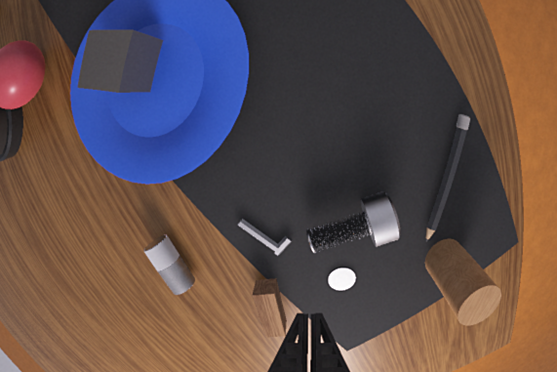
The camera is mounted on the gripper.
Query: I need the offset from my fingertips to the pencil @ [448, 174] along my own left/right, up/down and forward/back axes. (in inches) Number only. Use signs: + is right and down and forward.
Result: (+4.4, -1.5, +4.3)
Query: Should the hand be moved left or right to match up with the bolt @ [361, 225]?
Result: right
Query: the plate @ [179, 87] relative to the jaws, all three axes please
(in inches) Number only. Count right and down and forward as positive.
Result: (-3.8, -4.2, +4.3)
